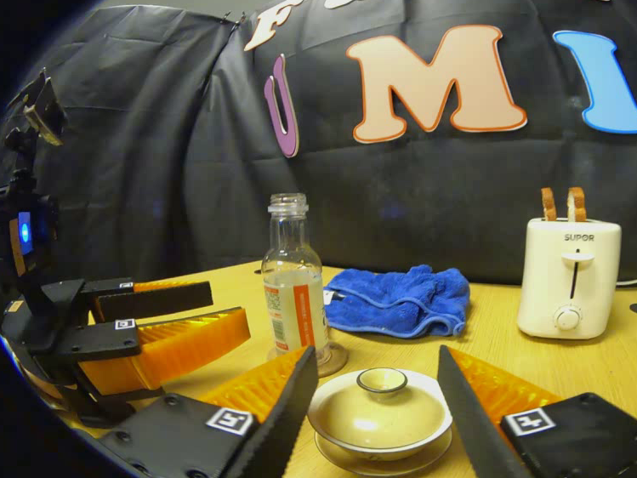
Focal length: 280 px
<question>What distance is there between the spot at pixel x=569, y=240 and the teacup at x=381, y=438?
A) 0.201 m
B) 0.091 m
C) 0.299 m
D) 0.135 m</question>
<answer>C</answer>
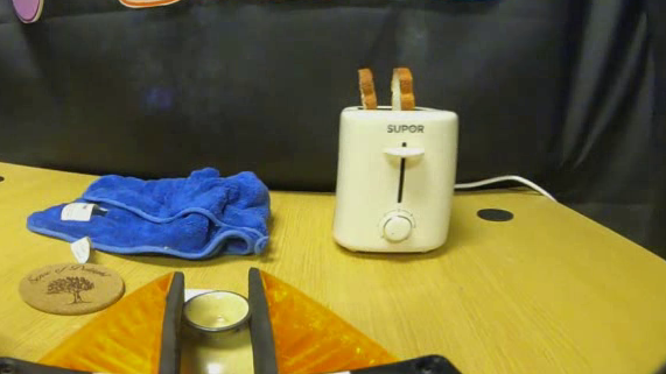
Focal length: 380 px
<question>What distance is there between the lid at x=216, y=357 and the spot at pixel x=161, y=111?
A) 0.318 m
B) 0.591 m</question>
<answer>B</answer>
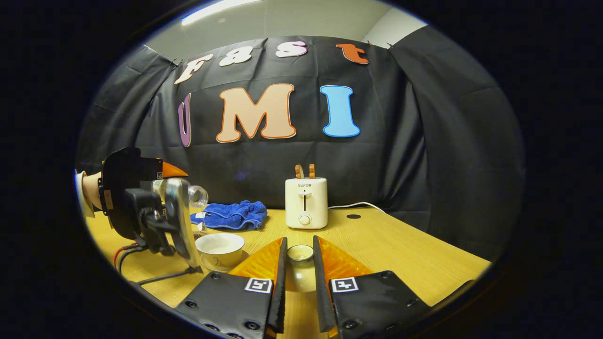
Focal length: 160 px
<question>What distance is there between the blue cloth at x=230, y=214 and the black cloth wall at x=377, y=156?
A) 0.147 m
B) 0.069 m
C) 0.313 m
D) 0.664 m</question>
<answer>D</answer>
